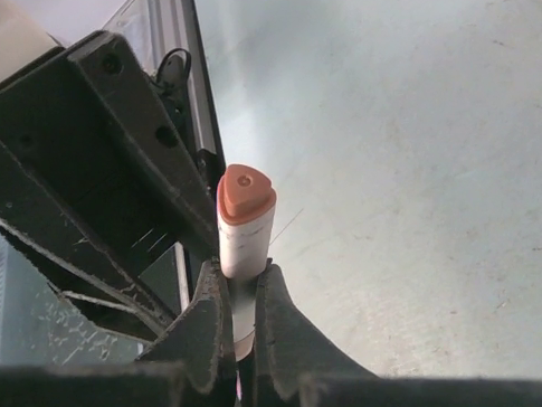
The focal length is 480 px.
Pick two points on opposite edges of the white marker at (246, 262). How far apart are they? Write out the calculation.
Real size ≈ 1.2 cm
Endpoints: (220, 261), (266, 263)
Apparent size = √((266 - 220)² + (263 - 261)²) = 46 px
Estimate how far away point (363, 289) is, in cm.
35.4
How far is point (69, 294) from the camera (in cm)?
19.9
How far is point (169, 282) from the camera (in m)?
0.501
